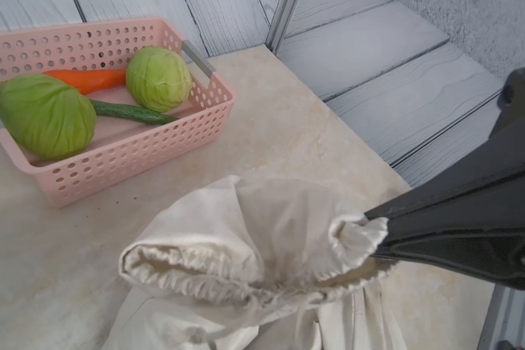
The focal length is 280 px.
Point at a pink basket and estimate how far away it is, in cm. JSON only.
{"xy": [130, 147], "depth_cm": 33.5}
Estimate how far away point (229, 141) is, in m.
0.49
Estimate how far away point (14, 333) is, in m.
0.27
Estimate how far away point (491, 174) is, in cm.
10.0
